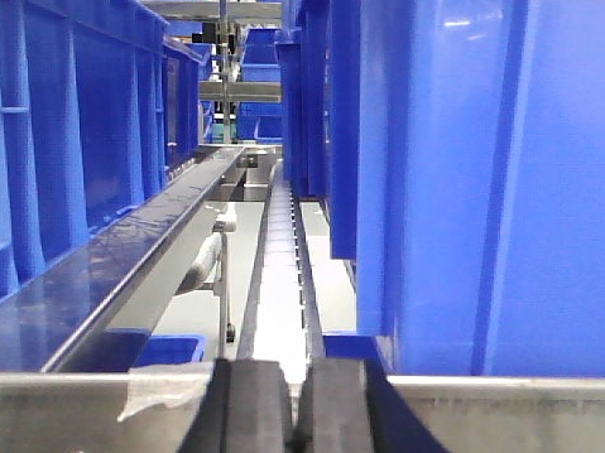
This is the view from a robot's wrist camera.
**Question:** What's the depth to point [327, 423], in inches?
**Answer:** I'd estimate 3.5 in.

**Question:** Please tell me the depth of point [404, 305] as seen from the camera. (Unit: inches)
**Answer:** Approximately 7.9 in.

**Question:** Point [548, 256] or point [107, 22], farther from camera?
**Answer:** My answer is point [107, 22].

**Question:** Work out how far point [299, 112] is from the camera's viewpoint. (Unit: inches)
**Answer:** 25.1 in, roughly.

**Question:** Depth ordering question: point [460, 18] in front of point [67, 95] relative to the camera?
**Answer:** Yes.

